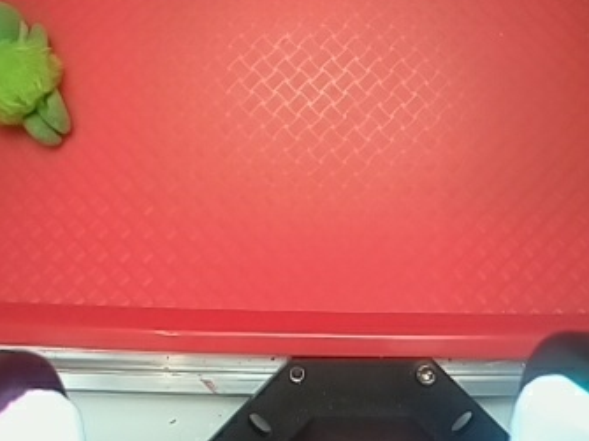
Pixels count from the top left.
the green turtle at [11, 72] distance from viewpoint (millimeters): 277
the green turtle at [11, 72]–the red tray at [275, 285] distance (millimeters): 170
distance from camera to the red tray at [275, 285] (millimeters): 300
